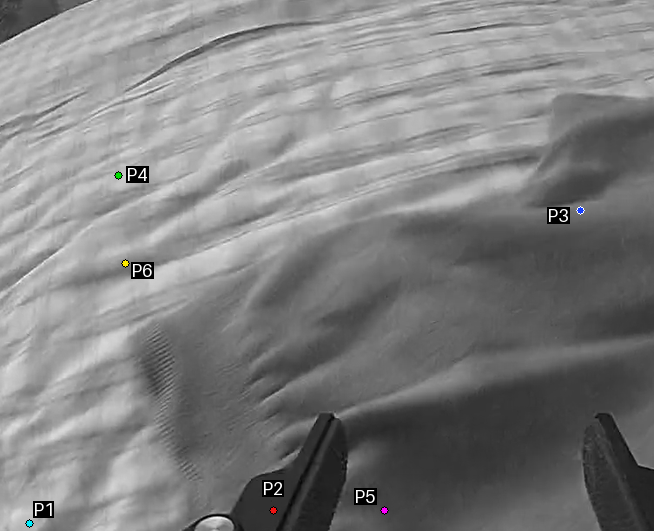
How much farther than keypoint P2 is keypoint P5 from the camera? approx. 8.1cm
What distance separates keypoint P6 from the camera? approx. 29.8cm
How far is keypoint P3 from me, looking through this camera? approx. 22.8cm
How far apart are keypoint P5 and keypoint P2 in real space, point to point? approx. 9.4cm
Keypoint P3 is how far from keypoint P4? approx. 29.8cm
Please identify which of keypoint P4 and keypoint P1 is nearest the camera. keypoint P1
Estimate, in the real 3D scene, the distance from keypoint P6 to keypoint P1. approx. 15.4cm
